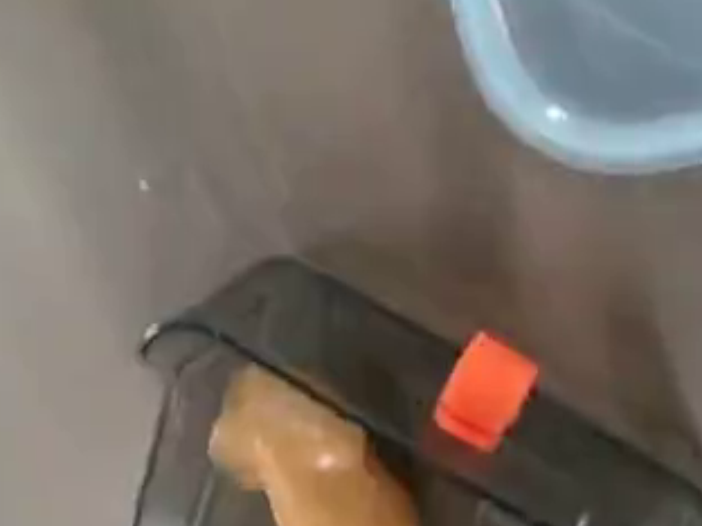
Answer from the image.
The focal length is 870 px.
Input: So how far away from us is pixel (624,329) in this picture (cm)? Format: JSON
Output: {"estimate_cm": 18.3}
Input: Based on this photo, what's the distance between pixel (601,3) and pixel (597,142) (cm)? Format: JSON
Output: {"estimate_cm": 2.5}
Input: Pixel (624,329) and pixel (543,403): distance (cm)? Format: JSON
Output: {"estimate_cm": 2.6}
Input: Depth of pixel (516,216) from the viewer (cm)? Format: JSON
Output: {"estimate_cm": 18.5}
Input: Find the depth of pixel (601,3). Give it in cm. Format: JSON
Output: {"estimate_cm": 16.2}
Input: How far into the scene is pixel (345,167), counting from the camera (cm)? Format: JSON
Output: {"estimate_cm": 19.8}
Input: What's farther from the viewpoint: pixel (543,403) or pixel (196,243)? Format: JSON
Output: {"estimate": "pixel (196,243)"}
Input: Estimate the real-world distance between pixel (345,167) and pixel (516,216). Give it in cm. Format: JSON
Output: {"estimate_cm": 4.0}
